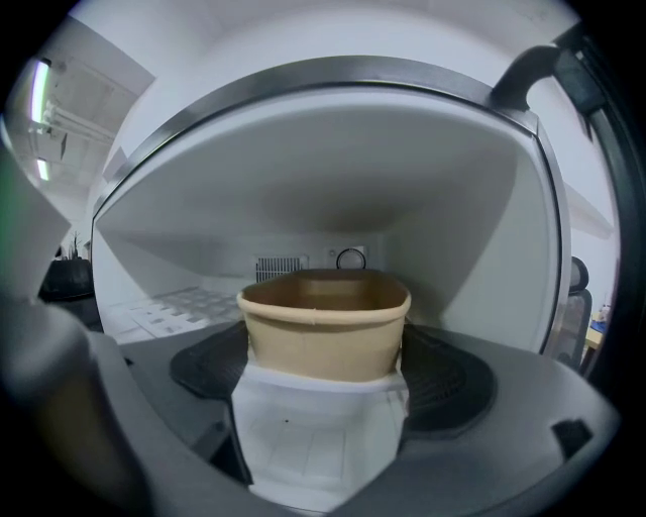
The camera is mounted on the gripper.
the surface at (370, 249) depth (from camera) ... 22.6 cm
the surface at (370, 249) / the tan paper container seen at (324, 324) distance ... 18.5 cm
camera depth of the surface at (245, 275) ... 26.1 cm
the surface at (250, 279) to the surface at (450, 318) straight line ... 28.0 cm
